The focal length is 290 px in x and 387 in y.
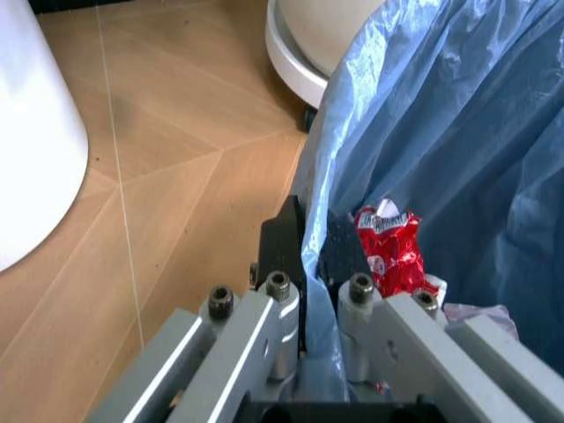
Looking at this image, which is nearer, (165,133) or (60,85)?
(60,85)

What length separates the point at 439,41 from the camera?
0.515 ft

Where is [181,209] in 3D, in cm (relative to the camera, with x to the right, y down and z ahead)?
(-18.0, -0.5, 52.2)

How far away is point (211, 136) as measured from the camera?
59.7cm

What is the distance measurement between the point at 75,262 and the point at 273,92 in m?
0.47

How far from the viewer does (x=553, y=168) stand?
178 millimetres

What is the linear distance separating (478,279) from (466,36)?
0.14m

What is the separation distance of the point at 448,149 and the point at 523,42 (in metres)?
0.06

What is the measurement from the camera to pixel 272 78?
687mm

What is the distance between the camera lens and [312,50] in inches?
20.83

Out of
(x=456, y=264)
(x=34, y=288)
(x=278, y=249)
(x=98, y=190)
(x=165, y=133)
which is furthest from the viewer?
(x=165, y=133)

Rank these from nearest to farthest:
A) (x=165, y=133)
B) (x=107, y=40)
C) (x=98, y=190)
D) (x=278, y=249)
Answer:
(x=278, y=249), (x=98, y=190), (x=165, y=133), (x=107, y=40)

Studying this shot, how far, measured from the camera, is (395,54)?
0.13 m

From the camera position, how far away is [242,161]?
0.58 meters

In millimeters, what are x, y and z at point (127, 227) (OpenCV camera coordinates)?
(-264, 20, 495)

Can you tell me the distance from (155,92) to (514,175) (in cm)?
63.6

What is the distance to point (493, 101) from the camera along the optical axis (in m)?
0.18

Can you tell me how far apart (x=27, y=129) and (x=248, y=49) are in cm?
48.1

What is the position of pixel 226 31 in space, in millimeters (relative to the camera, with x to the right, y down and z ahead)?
(-137, -351, 735)

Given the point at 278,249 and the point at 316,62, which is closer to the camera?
the point at 278,249

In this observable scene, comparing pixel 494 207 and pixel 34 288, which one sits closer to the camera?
pixel 494 207

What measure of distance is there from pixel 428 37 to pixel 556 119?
0.09 m

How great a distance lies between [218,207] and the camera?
533 millimetres
